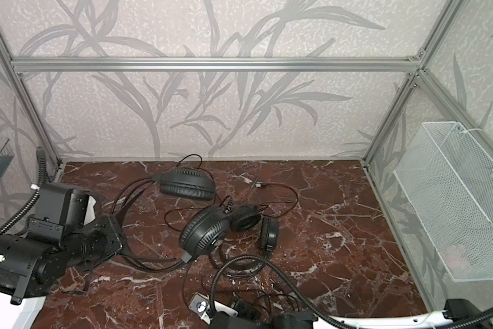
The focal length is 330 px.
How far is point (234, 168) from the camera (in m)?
1.215
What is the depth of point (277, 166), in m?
1.224
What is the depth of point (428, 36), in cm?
91.8
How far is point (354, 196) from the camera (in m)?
1.138
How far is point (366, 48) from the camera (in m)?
0.957
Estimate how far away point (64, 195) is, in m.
0.447
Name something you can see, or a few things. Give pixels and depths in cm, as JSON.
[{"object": "small headphones black cable", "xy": [258, 185], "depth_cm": 115.1}, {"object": "aluminium frame crossbar", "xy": [18, 64], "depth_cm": 95.7}, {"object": "white wire mesh basket", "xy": [471, 235], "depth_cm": 79.0}]
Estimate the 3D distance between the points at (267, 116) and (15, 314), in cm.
97.2
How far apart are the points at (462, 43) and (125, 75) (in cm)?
91.9
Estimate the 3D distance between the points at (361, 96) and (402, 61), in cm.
14.9
